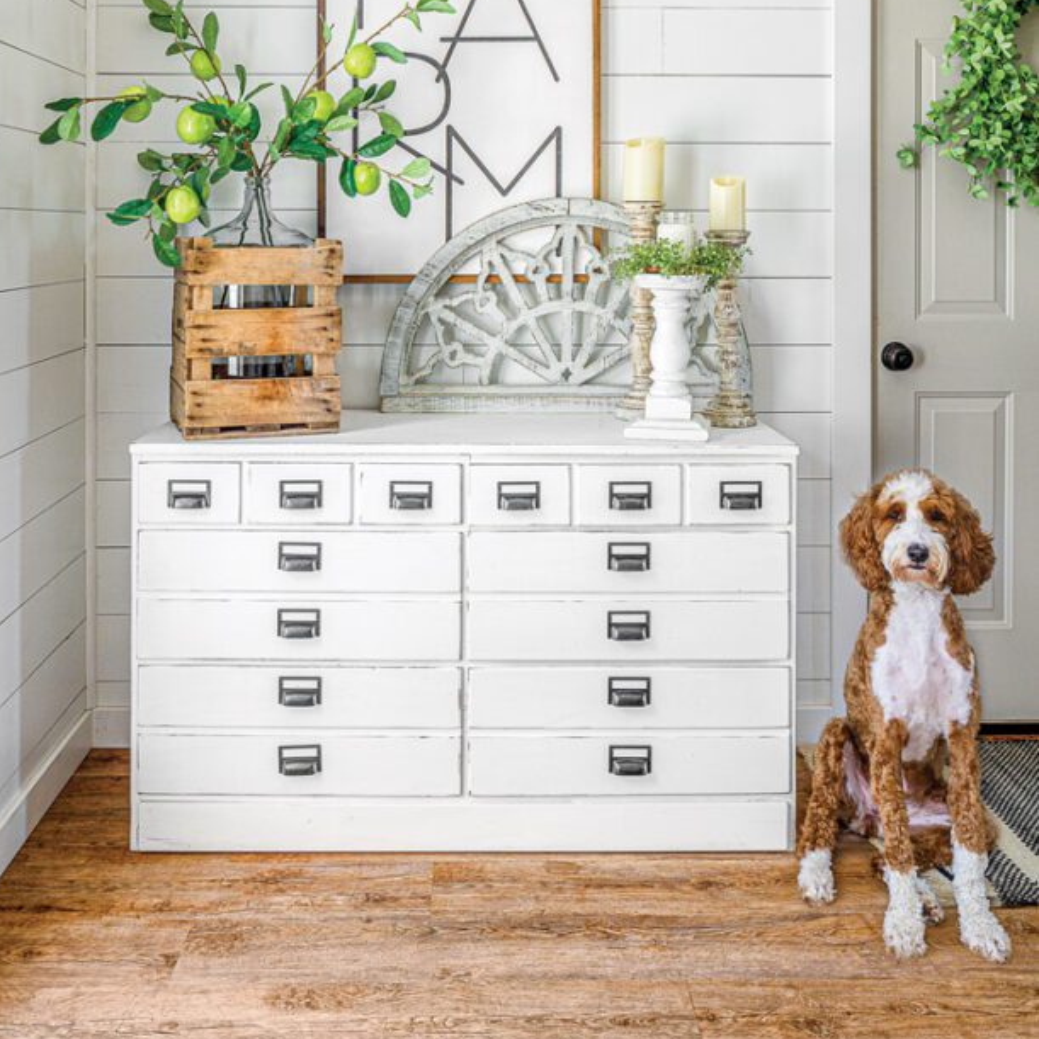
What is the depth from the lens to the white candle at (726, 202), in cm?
270.9
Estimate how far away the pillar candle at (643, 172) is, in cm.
269.7
